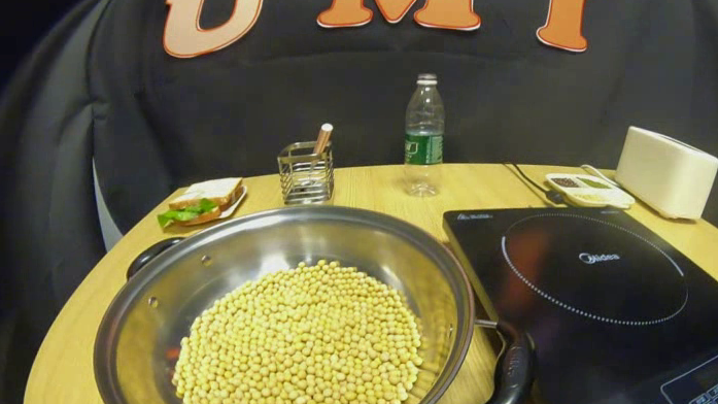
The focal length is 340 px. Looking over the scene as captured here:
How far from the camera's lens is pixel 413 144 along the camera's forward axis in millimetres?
513

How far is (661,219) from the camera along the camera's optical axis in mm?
400

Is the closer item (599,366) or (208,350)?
(599,366)

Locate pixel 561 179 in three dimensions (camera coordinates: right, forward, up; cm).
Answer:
(37.8, 54.3, 6.4)

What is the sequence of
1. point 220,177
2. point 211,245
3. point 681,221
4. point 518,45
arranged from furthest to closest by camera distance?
point 220,177 → point 518,45 → point 681,221 → point 211,245

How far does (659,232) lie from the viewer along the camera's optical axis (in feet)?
1.168

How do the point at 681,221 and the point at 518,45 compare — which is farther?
the point at 518,45

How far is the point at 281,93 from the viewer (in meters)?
0.742

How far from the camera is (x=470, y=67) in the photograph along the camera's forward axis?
680 millimetres

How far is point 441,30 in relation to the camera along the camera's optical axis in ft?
2.136

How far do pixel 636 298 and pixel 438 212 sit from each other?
31.7cm

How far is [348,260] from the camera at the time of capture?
1.018 feet

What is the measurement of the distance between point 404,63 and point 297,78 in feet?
0.804

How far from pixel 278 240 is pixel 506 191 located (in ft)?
1.368

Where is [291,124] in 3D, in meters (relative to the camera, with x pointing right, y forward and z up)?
(-0.172, 0.778, 0.217)

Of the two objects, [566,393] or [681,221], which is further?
[681,221]

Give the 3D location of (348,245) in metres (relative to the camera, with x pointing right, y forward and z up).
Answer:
(-0.010, 0.313, -0.047)

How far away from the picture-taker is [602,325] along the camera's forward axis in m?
0.169

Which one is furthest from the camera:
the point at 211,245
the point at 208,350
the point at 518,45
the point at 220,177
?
the point at 220,177

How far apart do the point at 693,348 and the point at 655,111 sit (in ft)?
2.701

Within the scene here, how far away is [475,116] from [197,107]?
0.688 m

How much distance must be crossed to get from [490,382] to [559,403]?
67 mm

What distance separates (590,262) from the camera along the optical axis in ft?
0.792
